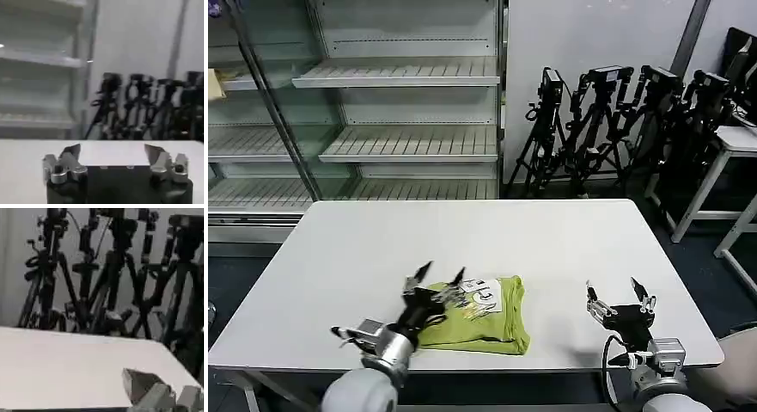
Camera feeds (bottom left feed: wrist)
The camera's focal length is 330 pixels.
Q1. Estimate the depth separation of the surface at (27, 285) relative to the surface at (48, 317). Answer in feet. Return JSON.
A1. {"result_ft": 1.5}

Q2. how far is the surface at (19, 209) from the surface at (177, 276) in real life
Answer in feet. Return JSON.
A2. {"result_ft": 2.6}

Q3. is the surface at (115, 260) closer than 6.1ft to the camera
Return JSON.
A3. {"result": true}

